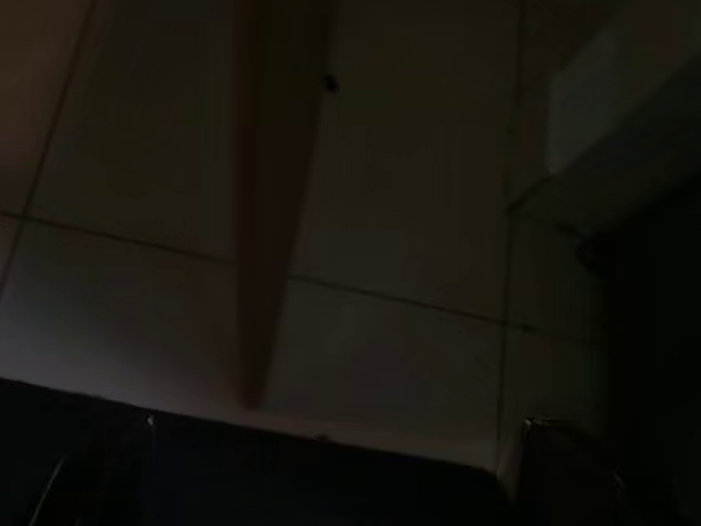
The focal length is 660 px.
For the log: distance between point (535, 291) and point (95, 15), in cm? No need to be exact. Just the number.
60
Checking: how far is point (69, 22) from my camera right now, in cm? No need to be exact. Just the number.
75
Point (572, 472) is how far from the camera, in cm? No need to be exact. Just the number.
10
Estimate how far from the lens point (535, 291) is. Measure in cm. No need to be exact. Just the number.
79
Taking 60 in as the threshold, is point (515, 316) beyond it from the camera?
No.
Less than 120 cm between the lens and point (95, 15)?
Yes.
